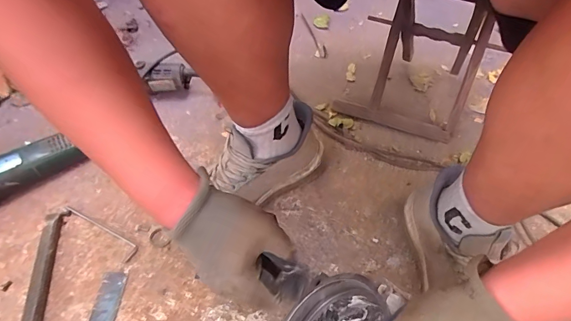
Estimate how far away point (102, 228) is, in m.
0.597
